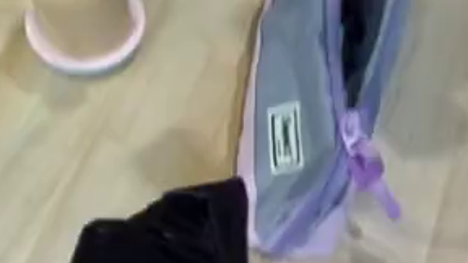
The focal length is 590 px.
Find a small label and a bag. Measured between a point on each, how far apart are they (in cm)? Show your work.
Small label: at (285, 114), depth ≈ 33.2 cm
Bag: at (332, 23), depth ≈ 32.2 cm
Offset across the image ≈ 5.5 cm
Depth offset = 33.2 − 32.2 = 1.0 cm
Total distance = √(offset across the image² + depth offset²) = √(5.5² + 1.0²) = 5.6 cm
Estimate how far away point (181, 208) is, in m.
0.137
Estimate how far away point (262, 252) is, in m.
0.365
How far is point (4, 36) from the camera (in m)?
0.409
